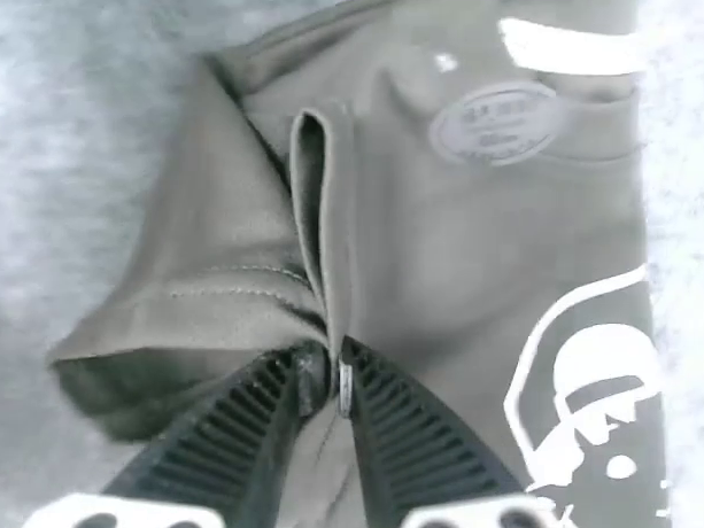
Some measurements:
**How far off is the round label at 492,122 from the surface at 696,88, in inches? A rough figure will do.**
The distance is about 3 in.

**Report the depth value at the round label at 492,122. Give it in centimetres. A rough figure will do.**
Close to 16 cm.

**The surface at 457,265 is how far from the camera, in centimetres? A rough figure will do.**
Estimated at 17 cm.

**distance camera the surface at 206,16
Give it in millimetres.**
Somewhere near 159 mm.

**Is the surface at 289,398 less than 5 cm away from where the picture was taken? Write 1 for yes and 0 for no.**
0

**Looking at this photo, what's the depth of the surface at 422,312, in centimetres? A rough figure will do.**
The camera is 17 cm from the surface at 422,312.

